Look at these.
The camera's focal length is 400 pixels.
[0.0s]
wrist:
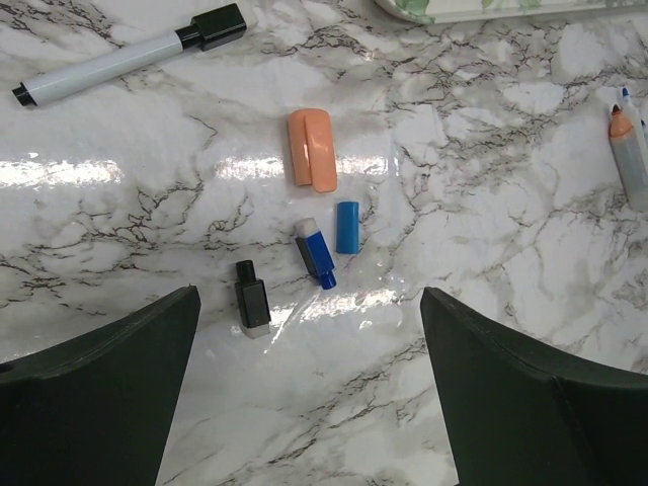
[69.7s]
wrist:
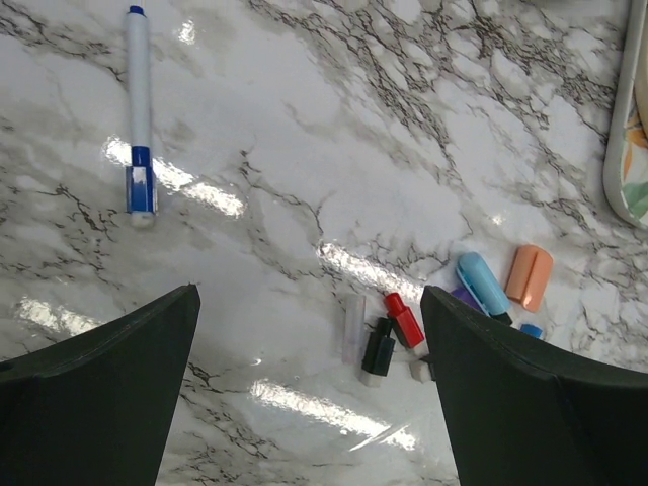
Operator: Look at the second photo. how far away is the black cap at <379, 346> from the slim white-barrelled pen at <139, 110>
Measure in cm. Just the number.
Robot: 18.4
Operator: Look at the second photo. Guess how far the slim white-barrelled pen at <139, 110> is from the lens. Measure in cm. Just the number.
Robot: 20.2
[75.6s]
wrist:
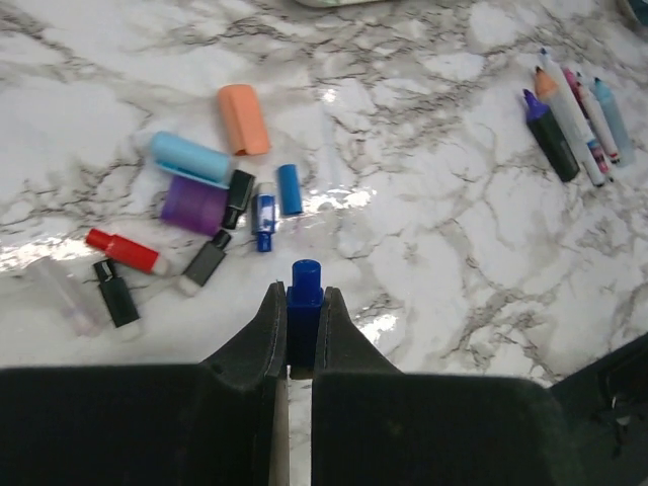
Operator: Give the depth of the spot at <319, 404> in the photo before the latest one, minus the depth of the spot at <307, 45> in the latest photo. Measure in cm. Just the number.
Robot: -3.7
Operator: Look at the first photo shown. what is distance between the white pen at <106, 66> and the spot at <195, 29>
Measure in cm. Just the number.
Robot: 4.3
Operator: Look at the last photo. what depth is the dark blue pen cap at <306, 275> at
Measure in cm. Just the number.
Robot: 12.4
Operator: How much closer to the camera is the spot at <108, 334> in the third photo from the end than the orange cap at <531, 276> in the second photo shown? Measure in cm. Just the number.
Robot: 16.6
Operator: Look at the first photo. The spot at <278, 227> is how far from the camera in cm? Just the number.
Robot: 21.8
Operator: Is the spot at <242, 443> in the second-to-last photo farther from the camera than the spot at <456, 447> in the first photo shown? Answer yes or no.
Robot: Yes.
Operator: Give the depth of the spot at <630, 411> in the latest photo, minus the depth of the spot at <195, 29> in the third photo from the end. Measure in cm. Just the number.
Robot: 19.7
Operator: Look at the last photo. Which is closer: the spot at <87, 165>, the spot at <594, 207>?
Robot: spot at <87, 165>
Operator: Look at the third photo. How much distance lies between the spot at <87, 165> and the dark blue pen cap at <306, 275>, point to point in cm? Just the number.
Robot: 15.0
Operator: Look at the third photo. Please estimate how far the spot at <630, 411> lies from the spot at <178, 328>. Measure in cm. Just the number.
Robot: 42.5
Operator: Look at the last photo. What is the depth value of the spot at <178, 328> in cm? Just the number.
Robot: 21.3
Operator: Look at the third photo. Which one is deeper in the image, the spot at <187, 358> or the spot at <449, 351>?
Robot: spot at <449, 351>
